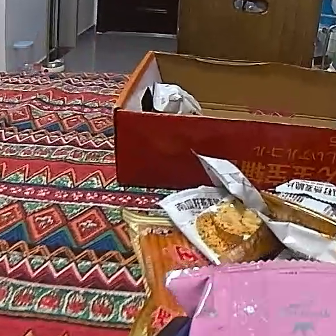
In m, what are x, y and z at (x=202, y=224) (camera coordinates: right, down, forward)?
(0.024, 0.038, 0.326)

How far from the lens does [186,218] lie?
33.2cm

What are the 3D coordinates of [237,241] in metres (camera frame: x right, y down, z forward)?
(0.045, 0.048, 0.311)

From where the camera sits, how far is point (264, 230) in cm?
31.8

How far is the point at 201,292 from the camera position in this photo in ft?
0.45

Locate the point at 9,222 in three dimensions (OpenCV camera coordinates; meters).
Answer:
(-0.124, 0.039, 0.357)

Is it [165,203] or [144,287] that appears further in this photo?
[165,203]

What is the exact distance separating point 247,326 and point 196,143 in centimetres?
26.9

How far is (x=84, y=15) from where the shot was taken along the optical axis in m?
4.43

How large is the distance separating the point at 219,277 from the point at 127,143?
0.27m

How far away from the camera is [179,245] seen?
315 mm

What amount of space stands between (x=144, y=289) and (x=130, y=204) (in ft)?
0.34

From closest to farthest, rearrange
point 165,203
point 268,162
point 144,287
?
point 144,287
point 165,203
point 268,162

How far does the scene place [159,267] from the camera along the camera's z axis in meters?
0.29

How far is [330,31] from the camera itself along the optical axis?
1.93 meters

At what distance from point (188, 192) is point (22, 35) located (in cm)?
286.9

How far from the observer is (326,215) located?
306 mm

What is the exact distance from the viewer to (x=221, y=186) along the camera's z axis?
1.171 feet

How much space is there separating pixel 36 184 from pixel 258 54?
3.083ft

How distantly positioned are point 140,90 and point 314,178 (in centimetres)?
19.3

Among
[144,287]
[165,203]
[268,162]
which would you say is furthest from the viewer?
[268,162]

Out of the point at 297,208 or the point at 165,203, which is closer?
the point at 297,208
